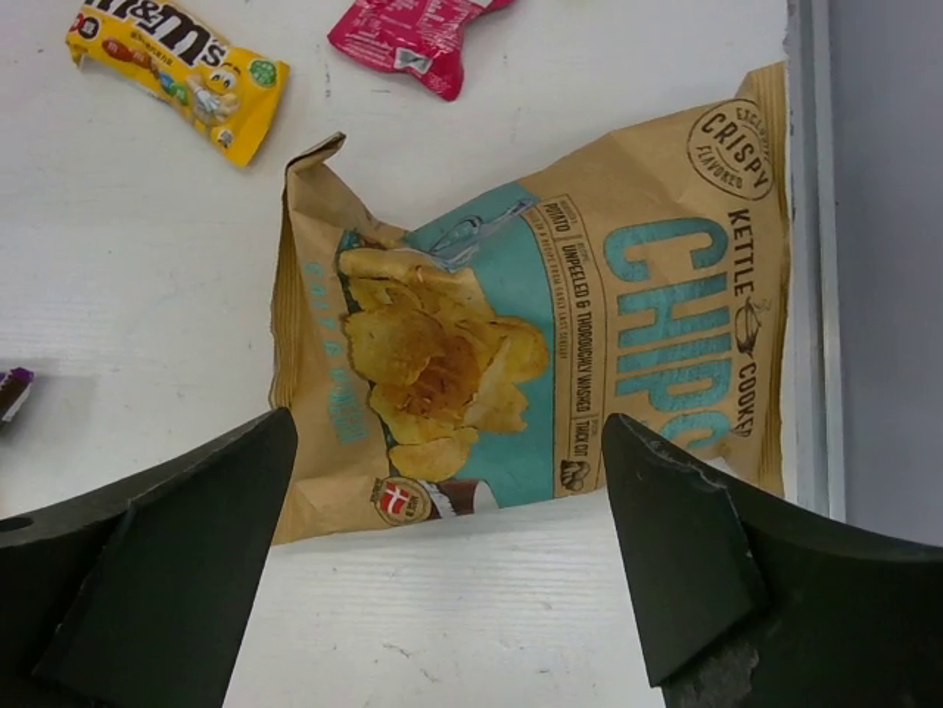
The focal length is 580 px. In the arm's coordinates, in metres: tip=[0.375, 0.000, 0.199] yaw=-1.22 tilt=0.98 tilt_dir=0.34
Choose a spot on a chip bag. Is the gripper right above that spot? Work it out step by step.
Chip bag: at (457, 354)
Where the gripper would land: (454, 422)
Offset right in the image: about 0.001 m
Offset up in the image: about 0.027 m
Image right, in the arm's axes = (cos(yaw), sin(yaw)) = (cos(-1.22), sin(-1.22)) = (0.344, -0.939)
Image up, in the arm's axes = (-sin(yaw), cos(yaw)) = (0.939, 0.344)
Move = offset right * image right + offset up * image up = 0.001 * (0.344, -0.939) + 0.027 * (0.939, 0.344) = (0.026, 0.008) m
Target = tip + move = (0.375, 0.000) + (0.026, 0.008) = (0.401, 0.008) m
Length of the move = sqrt(0.026^2 + 0.008^2) = 0.027 m
Lined up (within 0.02 m)? 0.027 >= 0.02, so no
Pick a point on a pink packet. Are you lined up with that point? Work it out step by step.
Pink packet: at (414, 37)
Where the gripper would land: (454, 422)
Offset right in the image: about -0.025 m
Offset up in the image: about 0.215 m
Image right, in the arm's axes = (cos(yaw), sin(yaw)) = (cos(-1.22), sin(-1.22)) = (0.344, -0.939)
Image up, in the arm's axes = (-sin(yaw), cos(yaw)) = (0.939, 0.344)
Move = offset right * image right + offset up * image up = -0.025 * (0.344, -0.939) + 0.215 * (0.939, 0.344) = (0.193, 0.097) m
Target = tip + move = (0.375, 0.000) + (0.193, 0.097) = (0.568, 0.097) m
Length of the move = sqrt(0.193^2 + 0.097^2) = 0.216 m
Lined up (within 0.02 m)? 0.216 >= 0.02, so no
